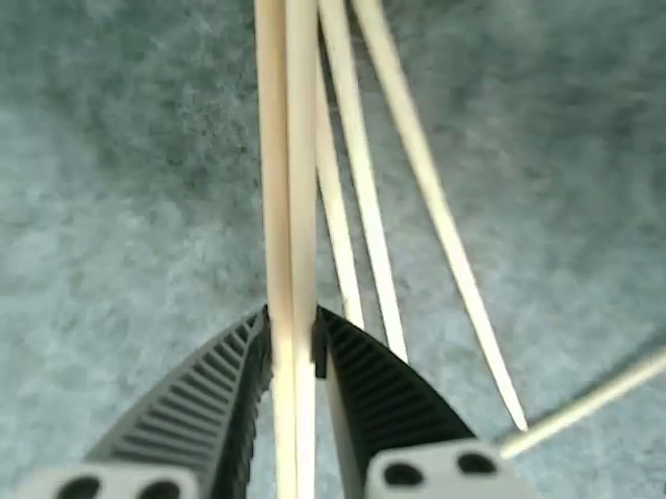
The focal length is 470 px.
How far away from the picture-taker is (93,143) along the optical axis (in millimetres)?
130

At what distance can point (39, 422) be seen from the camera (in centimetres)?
16.2

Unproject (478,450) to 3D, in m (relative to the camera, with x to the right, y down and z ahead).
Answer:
(0.024, 0.032, 0.077)

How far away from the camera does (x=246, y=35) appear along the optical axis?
0.133 meters

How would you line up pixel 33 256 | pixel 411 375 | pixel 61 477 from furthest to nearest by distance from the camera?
pixel 33 256
pixel 411 375
pixel 61 477

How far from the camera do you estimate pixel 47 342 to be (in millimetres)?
151

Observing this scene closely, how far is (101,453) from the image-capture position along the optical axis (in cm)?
7.9

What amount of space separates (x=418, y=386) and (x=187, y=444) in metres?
0.046

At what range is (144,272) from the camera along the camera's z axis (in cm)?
14.9

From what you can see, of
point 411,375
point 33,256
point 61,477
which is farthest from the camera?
point 33,256

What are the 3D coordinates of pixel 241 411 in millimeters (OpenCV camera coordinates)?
(-18, 32, 94)

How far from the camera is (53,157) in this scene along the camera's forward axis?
12.8 cm

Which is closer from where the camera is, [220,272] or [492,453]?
[492,453]

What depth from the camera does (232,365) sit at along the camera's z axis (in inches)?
4.14

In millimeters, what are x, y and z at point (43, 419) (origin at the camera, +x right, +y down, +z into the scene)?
(-99, 58, 162)

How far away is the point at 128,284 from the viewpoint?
14.9 centimetres

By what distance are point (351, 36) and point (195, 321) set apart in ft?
0.340

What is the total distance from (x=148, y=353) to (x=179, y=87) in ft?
0.291

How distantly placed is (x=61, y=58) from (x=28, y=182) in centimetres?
3.4

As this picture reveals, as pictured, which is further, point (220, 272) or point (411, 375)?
point (220, 272)

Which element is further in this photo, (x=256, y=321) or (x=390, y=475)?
(x=256, y=321)

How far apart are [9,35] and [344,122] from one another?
90 mm

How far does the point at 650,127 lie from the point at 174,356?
180 millimetres
